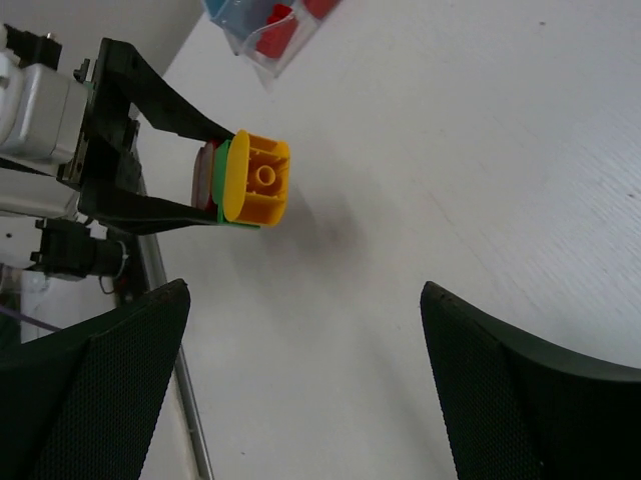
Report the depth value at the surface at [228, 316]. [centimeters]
It's 48.3 centimetres away.
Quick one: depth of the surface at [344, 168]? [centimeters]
About 40.5 centimetres.
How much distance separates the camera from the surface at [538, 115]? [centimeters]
29.3 centimetres.
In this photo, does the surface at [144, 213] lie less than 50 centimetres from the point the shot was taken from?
Yep
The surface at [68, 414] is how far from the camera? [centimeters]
That's 7.8 centimetres.
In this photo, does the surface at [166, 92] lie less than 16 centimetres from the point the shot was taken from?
Nope
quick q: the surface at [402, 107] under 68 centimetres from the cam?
Yep
